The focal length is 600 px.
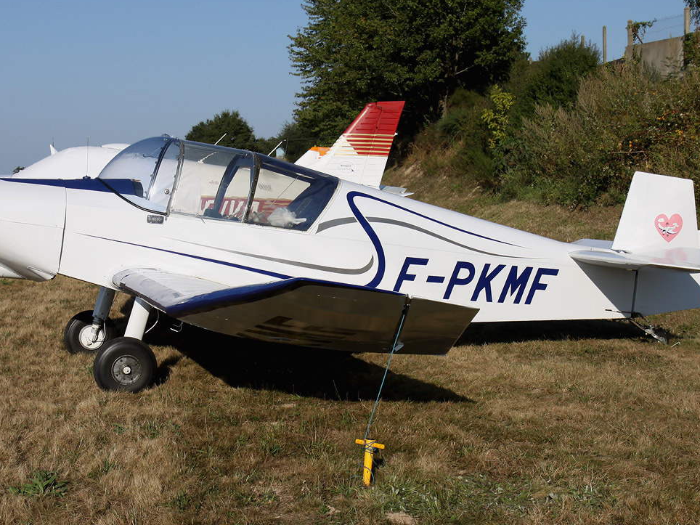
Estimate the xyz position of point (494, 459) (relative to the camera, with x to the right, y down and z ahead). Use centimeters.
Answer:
(94, 128, 392)

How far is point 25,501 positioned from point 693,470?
3.91m

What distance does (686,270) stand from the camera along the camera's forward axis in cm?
561

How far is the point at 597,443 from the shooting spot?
4.19 metres

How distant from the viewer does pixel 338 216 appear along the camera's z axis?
5.51 metres

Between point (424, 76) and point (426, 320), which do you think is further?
point (424, 76)

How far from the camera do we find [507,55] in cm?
2661

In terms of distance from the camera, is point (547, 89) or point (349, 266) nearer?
point (349, 266)

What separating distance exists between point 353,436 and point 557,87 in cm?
1554

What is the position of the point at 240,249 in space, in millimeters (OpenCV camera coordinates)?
(-951, -114, 5192)

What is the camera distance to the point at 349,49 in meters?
29.2

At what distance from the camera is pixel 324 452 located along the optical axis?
12.9 feet

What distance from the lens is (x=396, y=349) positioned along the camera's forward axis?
3.84m

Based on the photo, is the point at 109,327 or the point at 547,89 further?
the point at 547,89

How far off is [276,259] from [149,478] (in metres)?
2.26

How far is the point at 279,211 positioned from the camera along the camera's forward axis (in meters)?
5.37

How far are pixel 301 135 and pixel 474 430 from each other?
49.7 m

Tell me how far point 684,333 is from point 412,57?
22023mm

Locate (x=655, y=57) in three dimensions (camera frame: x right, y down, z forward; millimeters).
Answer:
(8144, -5467, 16112)

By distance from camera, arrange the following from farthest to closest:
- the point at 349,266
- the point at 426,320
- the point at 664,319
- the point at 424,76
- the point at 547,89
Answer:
the point at 424,76
the point at 547,89
the point at 664,319
the point at 349,266
the point at 426,320

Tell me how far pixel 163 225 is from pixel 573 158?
11719 mm

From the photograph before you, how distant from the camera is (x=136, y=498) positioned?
324 centimetres

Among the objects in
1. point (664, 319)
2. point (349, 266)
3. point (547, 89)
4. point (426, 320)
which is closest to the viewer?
point (426, 320)
